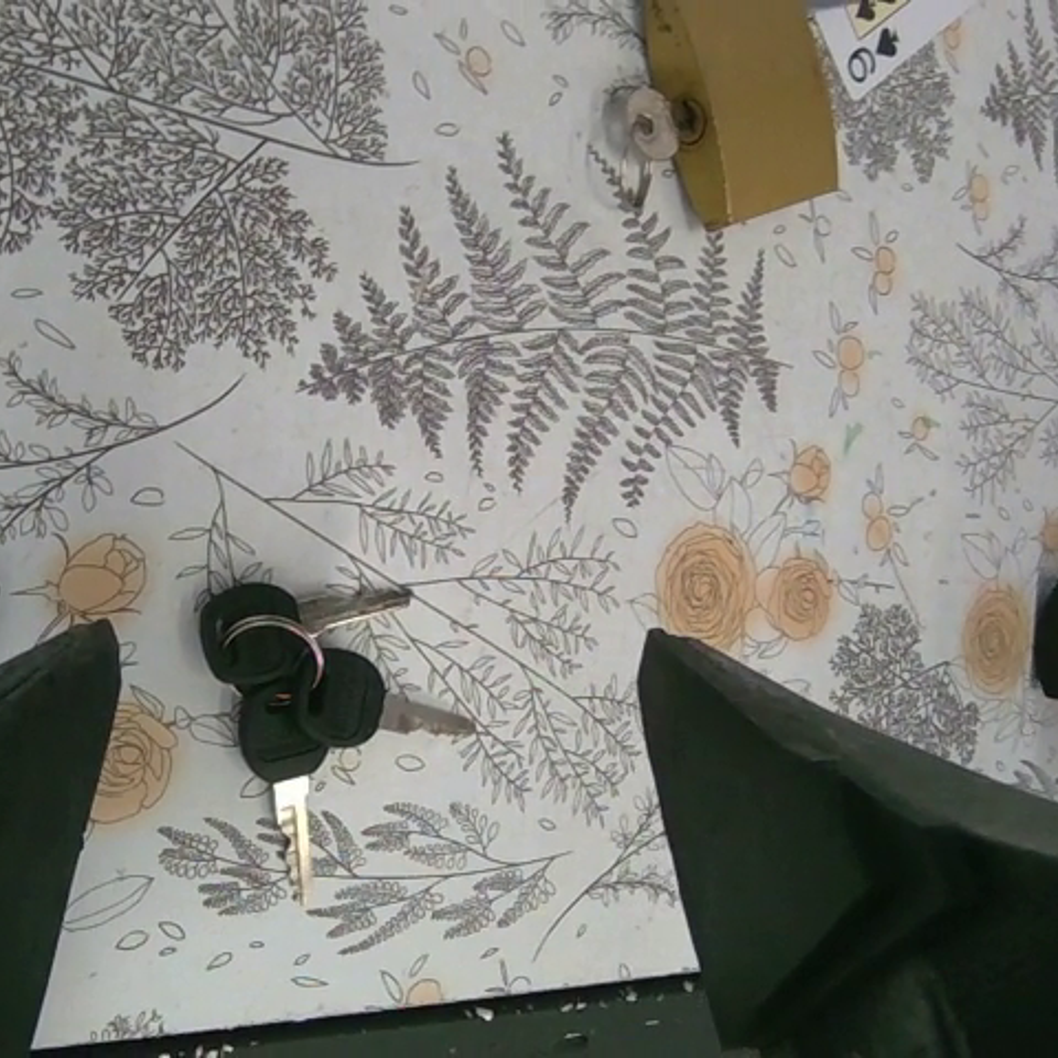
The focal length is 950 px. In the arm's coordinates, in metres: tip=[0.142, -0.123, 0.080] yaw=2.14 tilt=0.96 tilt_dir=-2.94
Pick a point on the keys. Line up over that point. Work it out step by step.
Keys: pixel (294, 691)
Going straight down, the gripper lands at: (245, 622)
Error right in the image: about 0.011 m
Error up in the image: about -0.016 m
Image right, in the arm's axes = (cos(yaw), sin(yaw)) = (cos(2.14), sin(2.14)) = (-0.539, 0.842)
Image up, in the arm's axes = (-sin(yaw), cos(yaw)) = (-0.842, -0.539)
Move = error right * image right + error up * image up = 0.011 * (-0.539, 0.842) + (-0.016) * (-0.842, -0.539) = (0.008, 0.018) m
Goal = tip + move = (0.142, -0.123) + (0.008, 0.018) = (0.150, -0.105) m
Distance to move = sqrt(0.008^2 + 0.018^2) = 0.01970 m
Lined up already (within 0.02 m)? 0.01970 < 0.02, so yes
